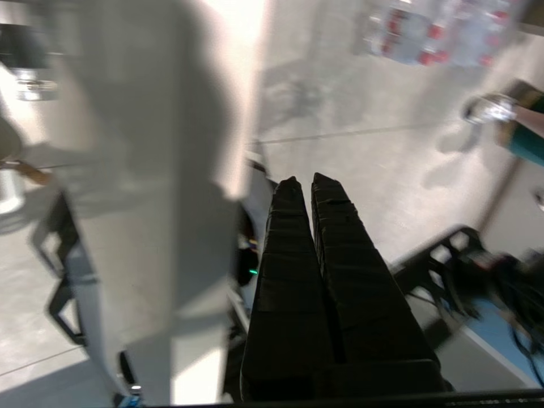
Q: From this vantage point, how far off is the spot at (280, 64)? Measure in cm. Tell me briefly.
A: In camera coordinates, the spot at (280, 64) has a depth of 101.3 centimeters.
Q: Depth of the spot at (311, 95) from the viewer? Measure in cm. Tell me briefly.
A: The camera is separated from the spot at (311, 95) by 112.5 centimeters.
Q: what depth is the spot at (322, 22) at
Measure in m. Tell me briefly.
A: Looking through the camera, the spot at (322, 22) is about 1.014 meters away.
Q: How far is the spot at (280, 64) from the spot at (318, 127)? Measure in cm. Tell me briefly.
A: The spot at (280, 64) and the spot at (318, 127) sit about 27.3 centimeters from each other.
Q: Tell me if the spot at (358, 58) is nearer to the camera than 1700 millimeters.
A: Yes.
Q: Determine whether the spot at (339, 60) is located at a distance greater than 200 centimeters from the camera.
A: No.
